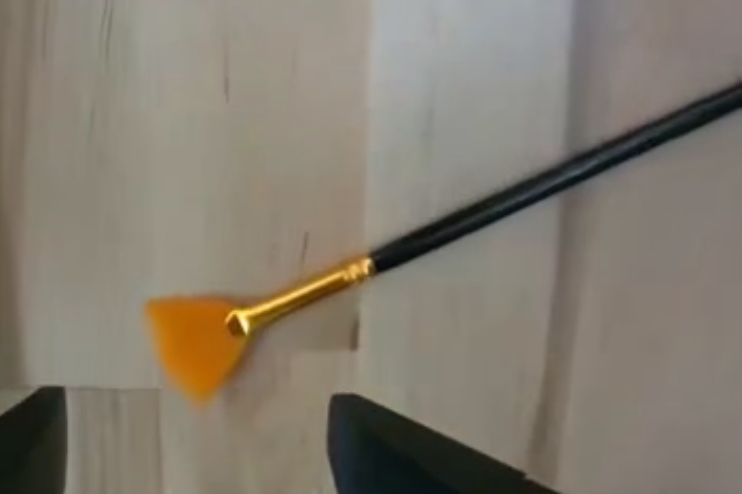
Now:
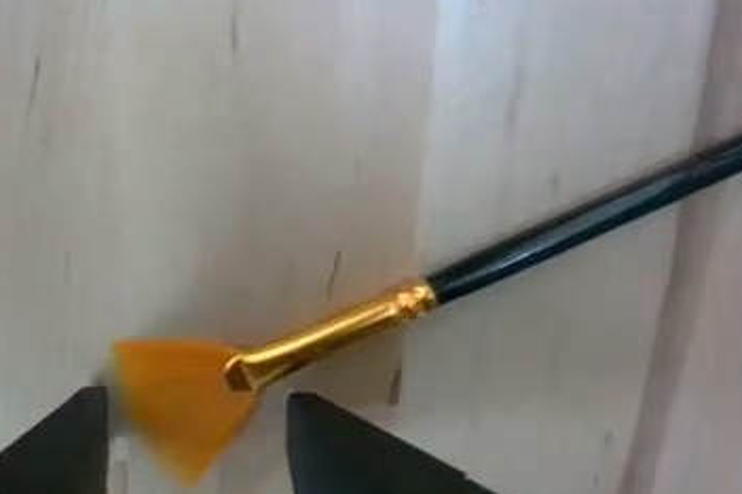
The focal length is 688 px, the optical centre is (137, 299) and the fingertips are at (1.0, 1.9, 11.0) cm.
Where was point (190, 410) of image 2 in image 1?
[199, 350]
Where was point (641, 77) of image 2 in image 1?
[523, 103]
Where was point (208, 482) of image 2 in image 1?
[216, 404]
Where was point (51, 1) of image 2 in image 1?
[102, 71]
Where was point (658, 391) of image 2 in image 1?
[560, 341]
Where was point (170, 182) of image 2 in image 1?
[184, 186]
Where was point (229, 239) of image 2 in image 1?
[226, 225]
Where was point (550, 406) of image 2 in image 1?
[475, 353]
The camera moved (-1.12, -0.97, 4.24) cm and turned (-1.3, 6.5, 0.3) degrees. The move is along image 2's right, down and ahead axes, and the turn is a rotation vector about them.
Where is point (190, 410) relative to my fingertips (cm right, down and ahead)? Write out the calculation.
Match in image 1: (199, 350)
Lens distortion: small
With the camera's turn undone = (199, 350) rotated by (1.3, -6.5, -0.3) degrees = (121, 334)
Parallax in y = 334 - 410 = -76 px
Pixels from centre = 334 - 299 = 35 px
Depth = (focal length * move down - pixels from centre * move ahead) / parallax = (688 * (-0.97) - 35 * 4.24) / (-76) = (-667.36 - 148.4) / (-76) = -815.76 / (-76) = 10.7 cm
Right of the camera = (x - centre x) * depth / focal length = (190 - 137) * 10.7 / 688 = 0.8 cm
Down from the camera = (y - centre y) * depth / focal length = (410 - 299) * 10.7 / 688 = 1.7 cm
Offset = (right, down, depth) - fingertips = (0.8, 1.7, 10.7) - (1.0, 1.9, 11.0) = (-0.2, -0.2, -0.3) cm
Is that point where the fingertips would close? yes
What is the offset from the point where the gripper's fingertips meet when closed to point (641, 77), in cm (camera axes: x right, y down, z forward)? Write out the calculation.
Match in image 1: (523, 103)
Lens distortion: small
With the camera's turn undone = (523, 103) rotated by (1.3, -6.5, -0.3) degrees = (427, 95)
Parallax in x = 427 - 641 = -214 px
Pixels from centre = 427 - 137 = 290 px
Depth = (focal length * move right - pixels from centre * move ahead) / parallax = (688 * (-1.12) - 290 * 4.24) / (-214) = (-770.56 - 1229.6) / (-214) = -2000.16 / (-214) = 9.3 cm
Right of the camera ~ 7.0 cm
Down from the camera ~ -3.1 cm
Offset = (right, down, depth) - fingertips = (7.0, -3.1, 9.3) - (1.0, 1.9, 11.0) = (6.0, -5.0, -1.7) cm
Is that point where the fingertips would close? no
